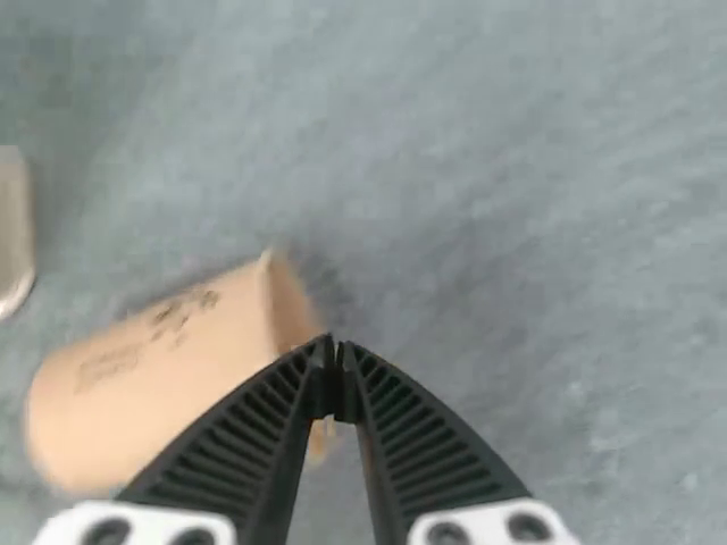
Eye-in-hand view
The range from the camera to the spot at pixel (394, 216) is 24.2 cm.
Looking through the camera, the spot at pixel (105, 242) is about 23.1 cm away.
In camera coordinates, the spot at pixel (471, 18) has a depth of 26.3 cm.
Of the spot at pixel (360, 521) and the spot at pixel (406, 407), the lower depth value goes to the spot at pixel (406, 407).
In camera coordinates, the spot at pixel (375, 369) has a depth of 11.7 cm.
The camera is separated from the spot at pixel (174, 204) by 23.6 cm.
